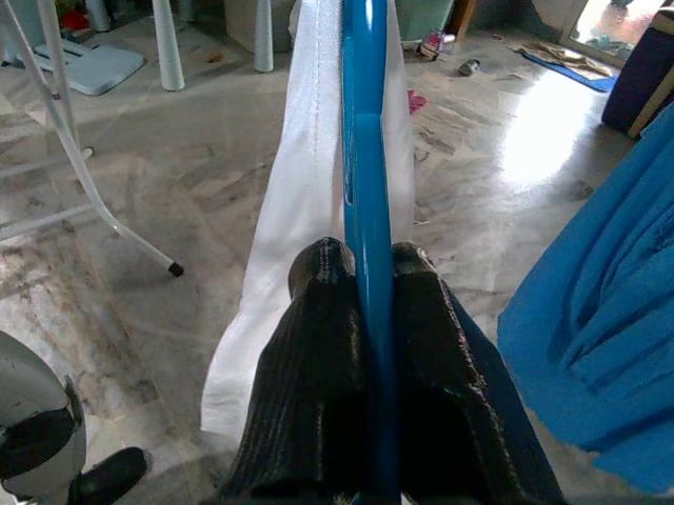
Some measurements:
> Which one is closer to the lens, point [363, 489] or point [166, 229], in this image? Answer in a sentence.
Point [363, 489] is closest.
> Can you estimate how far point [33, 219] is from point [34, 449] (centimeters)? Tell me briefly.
roughly 88.5 centimetres
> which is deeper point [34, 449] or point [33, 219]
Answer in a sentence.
Point [33, 219] is further away.
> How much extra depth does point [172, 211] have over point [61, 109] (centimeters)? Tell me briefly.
21.6 centimetres farther.
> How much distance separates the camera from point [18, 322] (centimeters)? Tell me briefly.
Somewhere near 91.1 centimetres.
